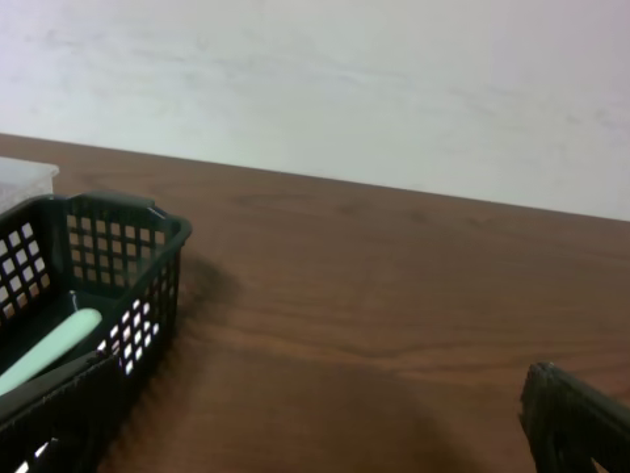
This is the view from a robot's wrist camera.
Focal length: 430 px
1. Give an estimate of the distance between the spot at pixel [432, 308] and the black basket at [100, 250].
29 centimeters
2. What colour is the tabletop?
Dark brown
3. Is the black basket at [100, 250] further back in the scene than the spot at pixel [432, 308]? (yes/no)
no
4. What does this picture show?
A wooden surface in front of a pale wall, with a dark plastic basket holding a light green object on the left and black gripper fingers at the lower edges.
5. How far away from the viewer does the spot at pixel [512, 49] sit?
50 centimeters
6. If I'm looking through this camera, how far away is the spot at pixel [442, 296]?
41 centimeters
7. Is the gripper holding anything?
No, there is nothing between the gripper's open fingers.
